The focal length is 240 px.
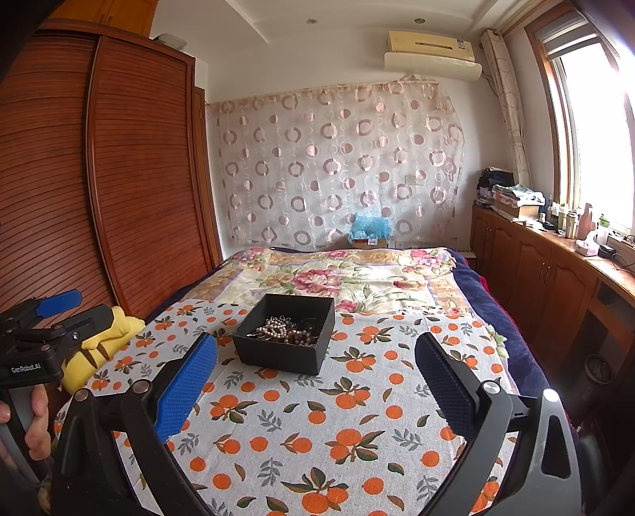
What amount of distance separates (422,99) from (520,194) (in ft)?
3.801

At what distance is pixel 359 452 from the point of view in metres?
0.206

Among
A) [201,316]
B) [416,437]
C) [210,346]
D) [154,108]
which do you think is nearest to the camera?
[210,346]

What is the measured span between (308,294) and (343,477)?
0.949 m

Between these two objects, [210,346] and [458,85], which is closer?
[210,346]

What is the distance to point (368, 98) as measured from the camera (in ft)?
5.591

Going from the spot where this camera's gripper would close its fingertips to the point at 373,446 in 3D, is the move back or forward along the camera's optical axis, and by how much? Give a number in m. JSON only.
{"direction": "forward", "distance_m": 0.081}

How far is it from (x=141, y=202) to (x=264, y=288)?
0.753 metres

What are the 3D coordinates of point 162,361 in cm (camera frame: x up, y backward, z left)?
(-16.5, -34.8, 27.2)

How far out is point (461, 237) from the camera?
78.22 inches

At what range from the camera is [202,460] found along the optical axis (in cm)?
19.1

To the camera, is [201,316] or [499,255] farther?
[499,255]

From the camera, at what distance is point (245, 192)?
2212 mm

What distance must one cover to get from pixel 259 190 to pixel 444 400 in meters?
2.327

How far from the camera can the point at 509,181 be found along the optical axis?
146.3 centimetres

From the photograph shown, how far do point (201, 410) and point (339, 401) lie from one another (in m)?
0.187

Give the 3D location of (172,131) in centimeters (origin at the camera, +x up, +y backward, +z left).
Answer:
(73.9, -100.3, 77.6)

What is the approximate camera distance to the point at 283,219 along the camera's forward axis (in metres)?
2.262

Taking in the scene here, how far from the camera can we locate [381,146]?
1862 millimetres

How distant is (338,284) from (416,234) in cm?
123.7

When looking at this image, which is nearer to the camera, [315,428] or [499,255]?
[315,428]

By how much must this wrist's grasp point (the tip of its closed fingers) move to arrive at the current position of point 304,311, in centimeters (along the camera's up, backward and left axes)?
(-4.0, -29.8, 2.1)

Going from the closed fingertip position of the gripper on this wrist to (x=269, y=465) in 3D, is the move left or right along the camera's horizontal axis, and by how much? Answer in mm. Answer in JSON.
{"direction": "left", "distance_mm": 52}

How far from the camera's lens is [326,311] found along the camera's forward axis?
1.361 ft

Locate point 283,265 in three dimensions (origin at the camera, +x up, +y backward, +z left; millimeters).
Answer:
(15, -1478, 198)

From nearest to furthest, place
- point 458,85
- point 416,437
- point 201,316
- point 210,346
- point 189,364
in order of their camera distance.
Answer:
point 189,364
point 210,346
point 416,437
point 201,316
point 458,85

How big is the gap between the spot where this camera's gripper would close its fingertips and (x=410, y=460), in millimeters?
203
